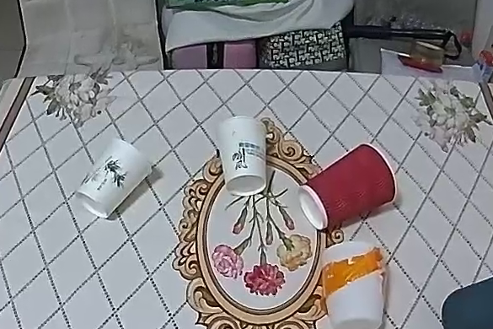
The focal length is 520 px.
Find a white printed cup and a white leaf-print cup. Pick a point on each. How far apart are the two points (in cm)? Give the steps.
White printed cup: pixel (241, 155), depth ≈ 65.1 cm
White leaf-print cup: pixel (117, 179), depth ≈ 64.9 cm
Gap in the image plane ≈ 16.0 cm
Depth gap = 65.1 − 64.9 = 0.2 cm
Total distance = √(gap in the image plane² + depth gap²) = √(16.0² + 0.2²) = 16.0 cm
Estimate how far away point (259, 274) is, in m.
0.61
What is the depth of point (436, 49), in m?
1.27
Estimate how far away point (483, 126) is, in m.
0.74
